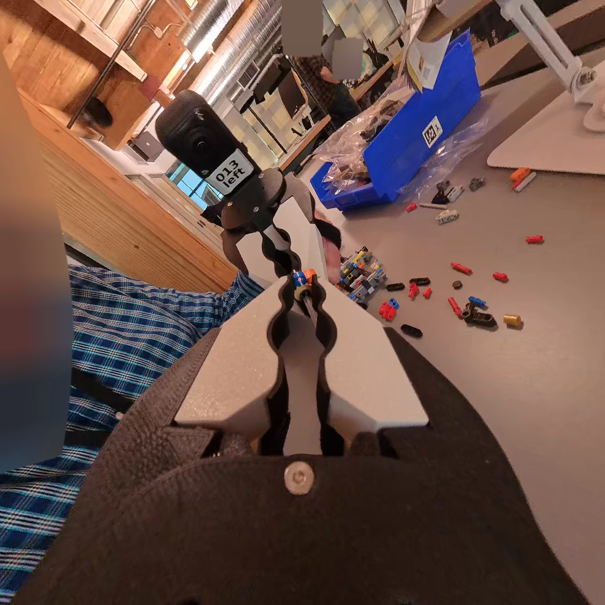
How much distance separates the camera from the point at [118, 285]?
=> ~38.7 centimetres
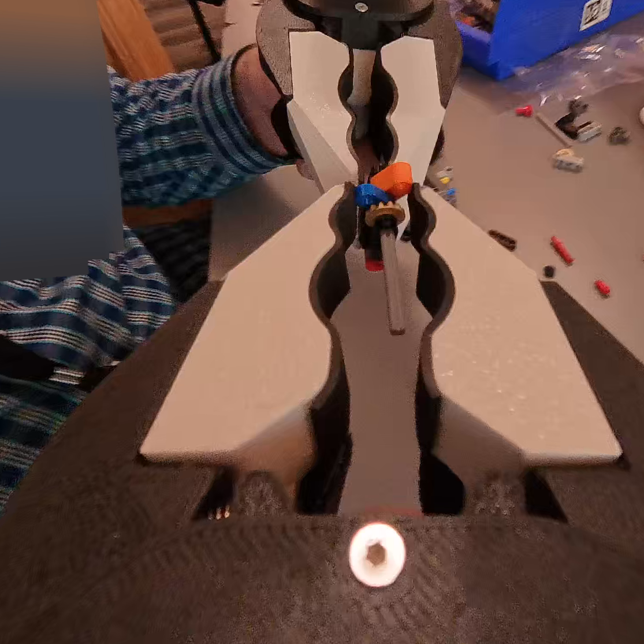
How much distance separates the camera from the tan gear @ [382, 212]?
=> ~13.9 centimetres
